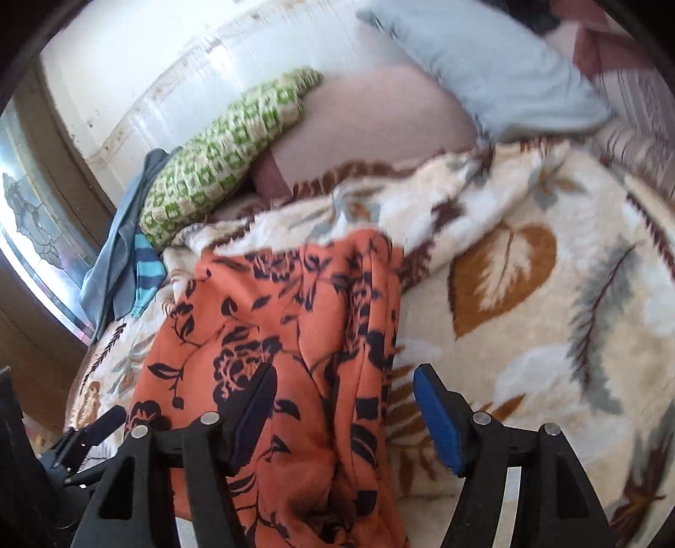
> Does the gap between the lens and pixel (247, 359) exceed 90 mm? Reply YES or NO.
YES
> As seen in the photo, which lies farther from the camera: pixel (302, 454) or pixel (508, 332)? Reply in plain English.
The farther one is pixel (508, 332).
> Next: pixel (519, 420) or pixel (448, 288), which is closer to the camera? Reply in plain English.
Pixel (519, 420) is closest.
